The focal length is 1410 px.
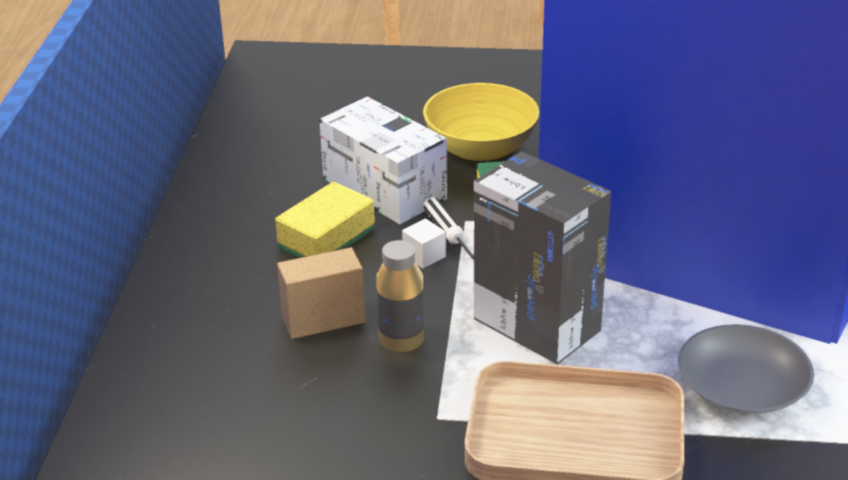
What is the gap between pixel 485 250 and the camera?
1.312 metres

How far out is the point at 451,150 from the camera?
1591mm

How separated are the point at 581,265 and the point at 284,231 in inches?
13.48

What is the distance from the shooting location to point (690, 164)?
1.304m

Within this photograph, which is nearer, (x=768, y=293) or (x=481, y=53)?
(x=768, y=293)

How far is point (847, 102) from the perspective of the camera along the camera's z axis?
47.04 inches

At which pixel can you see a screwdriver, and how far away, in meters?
(445, 222), 1.478 meters

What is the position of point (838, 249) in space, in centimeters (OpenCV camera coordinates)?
(37.5, 0.9, 127.4)

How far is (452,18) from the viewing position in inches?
137.88

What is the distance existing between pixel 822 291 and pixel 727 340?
3.86 inches

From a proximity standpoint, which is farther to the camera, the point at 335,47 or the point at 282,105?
the point at 335,47

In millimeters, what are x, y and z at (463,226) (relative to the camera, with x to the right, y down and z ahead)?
(42, -14, 1506)

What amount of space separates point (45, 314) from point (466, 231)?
456mm

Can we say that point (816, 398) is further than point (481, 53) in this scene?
No

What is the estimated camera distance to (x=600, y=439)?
1.227m

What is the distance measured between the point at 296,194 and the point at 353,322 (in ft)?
0.806

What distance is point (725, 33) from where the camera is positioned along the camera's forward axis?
121.7 cm

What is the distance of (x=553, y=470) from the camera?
3.846 ft

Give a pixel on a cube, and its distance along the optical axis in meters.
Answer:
(426,242), 1.431 meters
